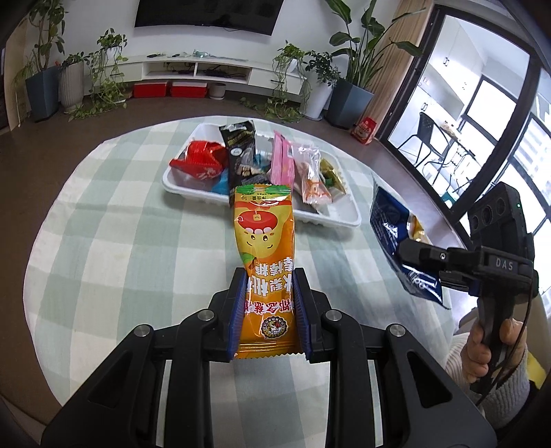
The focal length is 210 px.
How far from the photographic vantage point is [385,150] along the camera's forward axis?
7.161ft

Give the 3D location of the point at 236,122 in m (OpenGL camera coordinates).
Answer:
(-0.076, 0.230, -0.461)

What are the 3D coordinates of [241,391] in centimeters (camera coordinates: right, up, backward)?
(-2.3, -14.6, -13.8)

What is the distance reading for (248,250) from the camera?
5.27 inches

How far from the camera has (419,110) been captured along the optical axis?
194.3 cm

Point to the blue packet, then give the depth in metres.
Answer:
(393, 224), 0.162 metres

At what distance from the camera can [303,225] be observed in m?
0.293

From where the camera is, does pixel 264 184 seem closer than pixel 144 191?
Yes

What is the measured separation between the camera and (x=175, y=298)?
180mm

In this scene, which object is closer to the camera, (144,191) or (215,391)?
(215,391)

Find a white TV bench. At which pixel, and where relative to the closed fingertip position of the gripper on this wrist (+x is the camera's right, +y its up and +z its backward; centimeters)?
(207,69), offset (-58.6, 146.8, -146.1)

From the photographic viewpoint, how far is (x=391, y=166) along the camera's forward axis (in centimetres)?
189.7

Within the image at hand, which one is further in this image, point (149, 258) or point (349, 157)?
point (349, 157)

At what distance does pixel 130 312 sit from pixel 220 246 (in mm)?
123

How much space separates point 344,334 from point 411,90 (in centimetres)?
282.7

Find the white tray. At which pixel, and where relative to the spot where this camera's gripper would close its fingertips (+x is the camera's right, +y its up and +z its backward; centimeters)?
(331, 221), offset (8.0, 3.4, -13.5)

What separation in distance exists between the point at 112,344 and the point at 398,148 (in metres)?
3.032

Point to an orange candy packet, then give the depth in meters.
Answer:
(263,241), 0.138 meters

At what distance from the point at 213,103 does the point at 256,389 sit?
1999mm

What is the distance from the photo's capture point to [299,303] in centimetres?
9.4

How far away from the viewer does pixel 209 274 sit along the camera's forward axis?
0.208m
